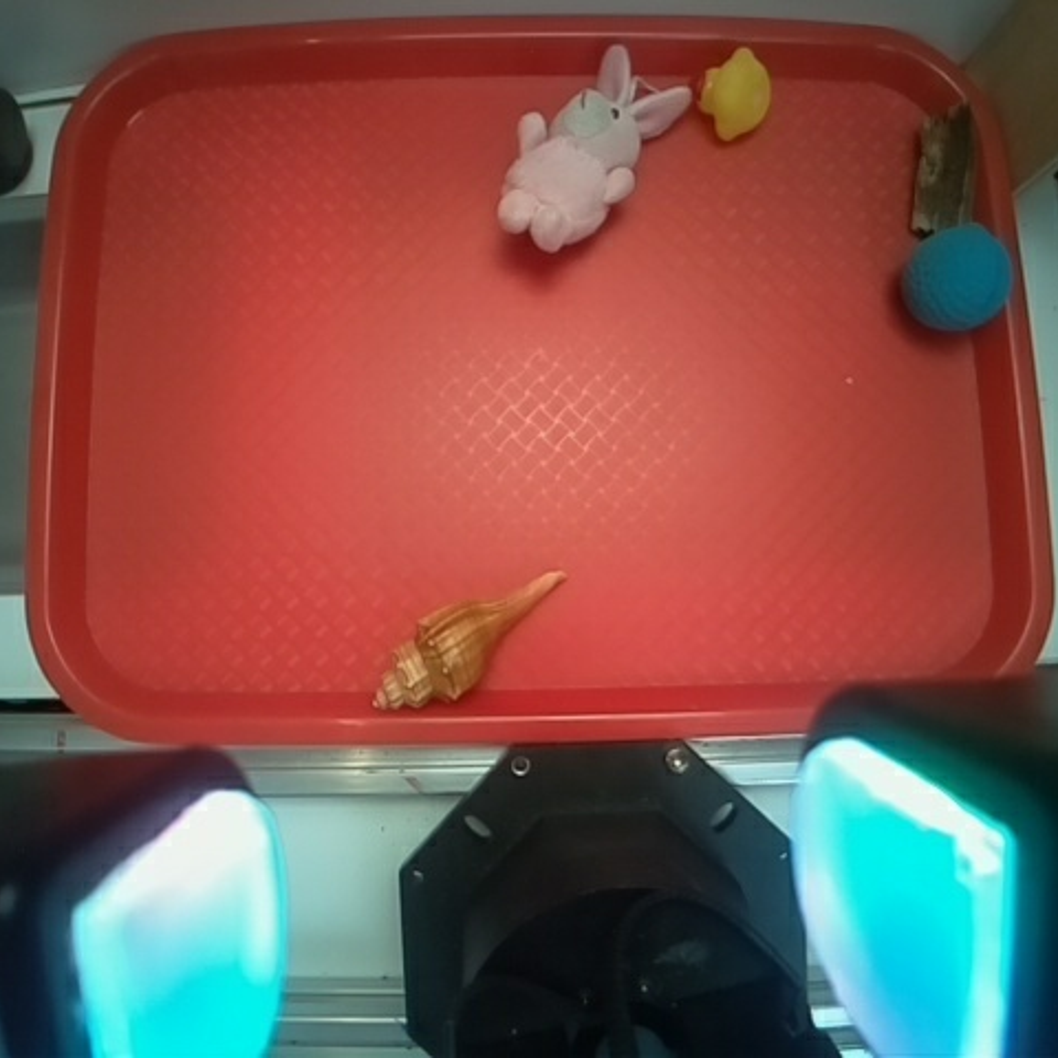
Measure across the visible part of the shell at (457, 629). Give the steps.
Real span ≈ 2.5 cm
Endpoints: (437, 612), (489, 656)
Apparent span = √((489 - 437)² + (656 - 612)²) = 68 px
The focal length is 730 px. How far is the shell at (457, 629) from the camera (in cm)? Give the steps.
Depth = focal length × real span / apparent span = 730 × 2.5 / 68 = 26.8 cm
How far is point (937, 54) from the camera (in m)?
0.30
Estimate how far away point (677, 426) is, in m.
0.30
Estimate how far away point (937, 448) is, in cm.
29.9
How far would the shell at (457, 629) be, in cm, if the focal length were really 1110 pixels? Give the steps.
Depth = focal length × real span / apparent span = 1110 × 2.5 / 68 = 40.8 cm
